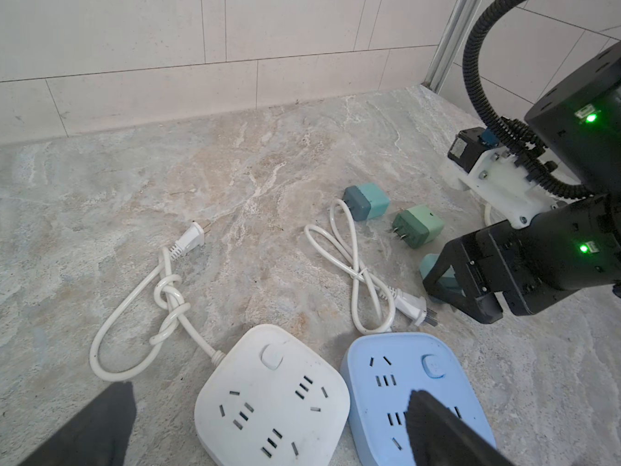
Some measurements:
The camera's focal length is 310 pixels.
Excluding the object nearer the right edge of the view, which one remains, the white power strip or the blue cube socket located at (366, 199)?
The white power strip.

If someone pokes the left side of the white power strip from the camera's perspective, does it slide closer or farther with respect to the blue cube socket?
Closer.

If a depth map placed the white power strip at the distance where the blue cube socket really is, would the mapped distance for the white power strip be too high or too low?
Too high.

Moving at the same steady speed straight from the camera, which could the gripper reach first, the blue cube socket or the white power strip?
The white power strip.

